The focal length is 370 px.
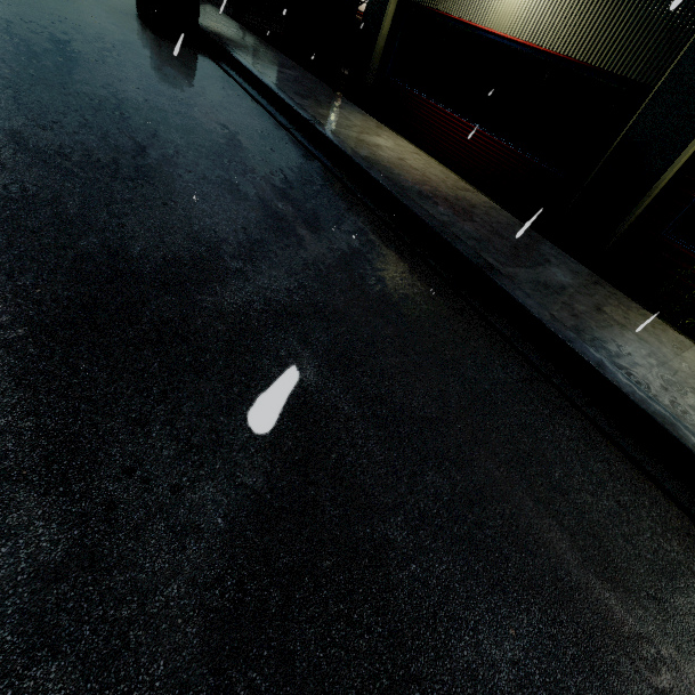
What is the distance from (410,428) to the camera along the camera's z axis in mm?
2720

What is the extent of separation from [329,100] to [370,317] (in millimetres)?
8454

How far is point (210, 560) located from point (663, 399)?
4386 millimetres

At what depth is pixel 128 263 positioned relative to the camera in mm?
3034

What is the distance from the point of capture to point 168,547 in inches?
68.5

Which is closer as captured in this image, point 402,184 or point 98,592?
point 98,592

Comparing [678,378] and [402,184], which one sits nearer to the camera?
[678,378]

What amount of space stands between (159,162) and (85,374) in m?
3.40

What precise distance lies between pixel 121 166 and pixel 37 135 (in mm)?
902

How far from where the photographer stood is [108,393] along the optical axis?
218cm

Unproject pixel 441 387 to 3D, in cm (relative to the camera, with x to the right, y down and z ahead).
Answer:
(82, 34, 316)

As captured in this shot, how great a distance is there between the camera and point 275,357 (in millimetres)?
2801

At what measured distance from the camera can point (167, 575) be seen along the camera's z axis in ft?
5.46

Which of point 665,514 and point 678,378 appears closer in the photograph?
point 665,514

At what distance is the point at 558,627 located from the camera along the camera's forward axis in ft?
6.67

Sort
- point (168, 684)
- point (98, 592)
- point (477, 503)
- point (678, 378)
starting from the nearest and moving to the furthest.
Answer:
point (168, 684) → point (98, 592) → point (477, 503) → point (678, 378)

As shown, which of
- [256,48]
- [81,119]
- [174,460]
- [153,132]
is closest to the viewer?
[174,460]

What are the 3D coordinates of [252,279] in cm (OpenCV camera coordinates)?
(-88, -64, 341)

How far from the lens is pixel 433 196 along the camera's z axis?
6.23 m

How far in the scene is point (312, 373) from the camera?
2.80 meters

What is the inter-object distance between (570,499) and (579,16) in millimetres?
7945

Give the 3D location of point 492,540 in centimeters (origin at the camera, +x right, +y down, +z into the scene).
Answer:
(91, 120, 228)

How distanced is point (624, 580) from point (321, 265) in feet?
11.7
